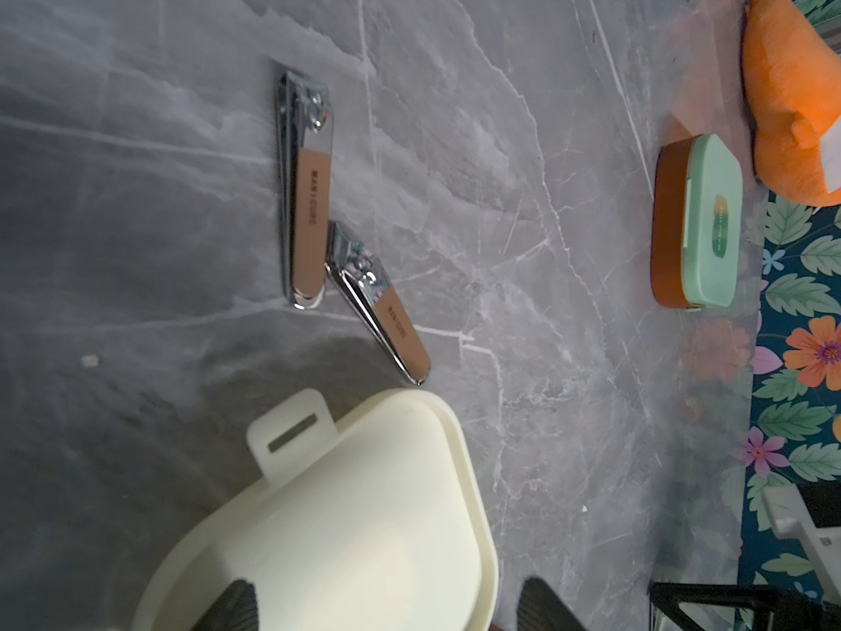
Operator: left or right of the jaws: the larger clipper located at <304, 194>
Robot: Left.
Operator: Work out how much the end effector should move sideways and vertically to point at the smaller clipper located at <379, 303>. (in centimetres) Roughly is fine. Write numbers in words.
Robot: Left: one centimetre, then up: four centimetres.
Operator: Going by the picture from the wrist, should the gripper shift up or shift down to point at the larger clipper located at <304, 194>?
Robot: Up.
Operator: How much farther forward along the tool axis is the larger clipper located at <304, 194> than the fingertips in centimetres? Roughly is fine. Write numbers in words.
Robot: Six centimetres.
